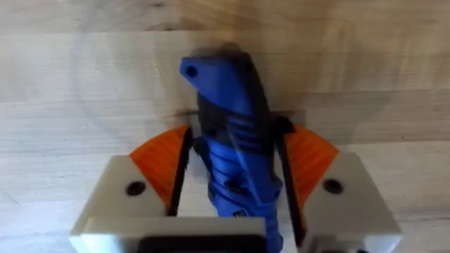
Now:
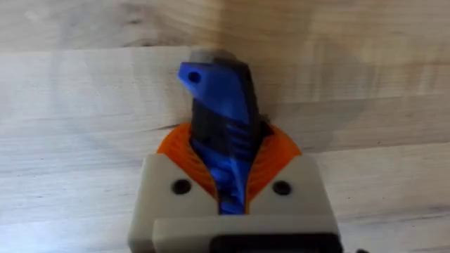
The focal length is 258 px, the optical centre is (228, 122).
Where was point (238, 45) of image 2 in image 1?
[259, 31]
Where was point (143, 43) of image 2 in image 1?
[164, 27]
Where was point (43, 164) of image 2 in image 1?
[65, 145]
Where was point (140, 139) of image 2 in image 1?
[158, 124]
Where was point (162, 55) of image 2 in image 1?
[183, 39]
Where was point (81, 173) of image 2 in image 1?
[101, 155]
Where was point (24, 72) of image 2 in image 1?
[49, 54]
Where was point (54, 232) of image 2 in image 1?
[74, 212]
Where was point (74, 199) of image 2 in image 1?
[93, 181]
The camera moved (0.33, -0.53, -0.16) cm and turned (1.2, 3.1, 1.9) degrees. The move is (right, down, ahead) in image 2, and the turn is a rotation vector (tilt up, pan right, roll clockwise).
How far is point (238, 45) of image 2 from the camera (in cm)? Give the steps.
In image 1: (259, 31)
Lens distortion: small
Corrected for the turn = (259, 31) rotated by (-1.2, -3.1, -1.9) degrees = (242, 37)
Shift in y = 37 − 45 = -8 px, too small to triangulate
Depth by eye ≈ 18.1 cm
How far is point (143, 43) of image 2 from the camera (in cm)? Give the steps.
In image 1: (164, 27)
Lens distortion: small
Corrected for the turn = (164, 27) rotated by (-1.2, -3.1, -1.9) degrees = (146, 34)
Shift in y = 34 − 43 = -9 px, too small to triangulate
Depth by eye ≈ 17.3 cm
